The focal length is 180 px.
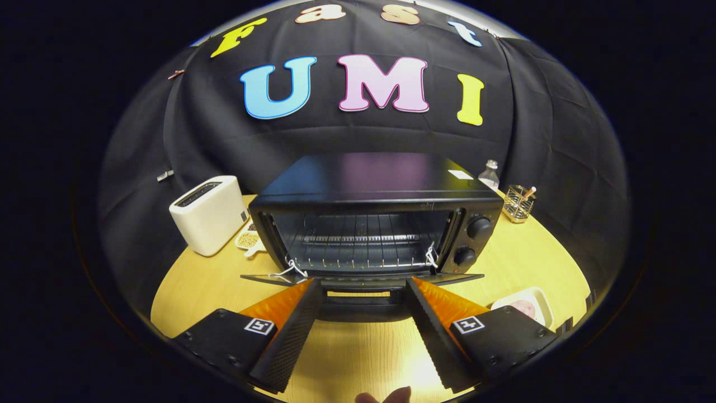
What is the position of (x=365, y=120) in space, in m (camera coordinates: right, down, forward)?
(0.008, -0.398, 0.639)

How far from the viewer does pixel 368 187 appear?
22.5 cm

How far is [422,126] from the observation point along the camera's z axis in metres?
0.67

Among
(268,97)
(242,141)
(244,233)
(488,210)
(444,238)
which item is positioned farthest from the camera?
(242,141)

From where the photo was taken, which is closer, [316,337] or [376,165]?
[316,337]

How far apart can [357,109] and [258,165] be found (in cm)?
49.7

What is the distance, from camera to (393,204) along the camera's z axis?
194 millimetres

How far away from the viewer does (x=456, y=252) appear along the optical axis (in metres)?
0.25

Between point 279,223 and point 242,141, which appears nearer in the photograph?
point 279,223

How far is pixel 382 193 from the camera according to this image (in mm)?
209

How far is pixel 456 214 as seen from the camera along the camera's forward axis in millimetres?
214

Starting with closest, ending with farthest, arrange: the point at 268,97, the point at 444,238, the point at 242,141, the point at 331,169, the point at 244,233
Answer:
the point at 444,238 < the point at 331,169 < the point at 244,233 < the point at 268,97 < the point at 242,141

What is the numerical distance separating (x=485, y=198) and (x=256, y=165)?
2.711 feet

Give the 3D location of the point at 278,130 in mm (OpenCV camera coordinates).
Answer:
(-346, -366, 623)

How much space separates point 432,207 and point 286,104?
0.71 meters

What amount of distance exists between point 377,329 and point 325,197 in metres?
0.23

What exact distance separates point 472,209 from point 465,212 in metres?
0.01

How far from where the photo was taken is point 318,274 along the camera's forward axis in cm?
26.7

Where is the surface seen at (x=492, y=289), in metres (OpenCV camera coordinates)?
(0.245, 0.176, 0.250)

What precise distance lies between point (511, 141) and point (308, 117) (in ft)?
3.46

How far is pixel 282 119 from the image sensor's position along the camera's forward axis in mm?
600

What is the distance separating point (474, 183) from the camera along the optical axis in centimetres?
23.4

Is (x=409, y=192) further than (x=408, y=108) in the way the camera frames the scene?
No
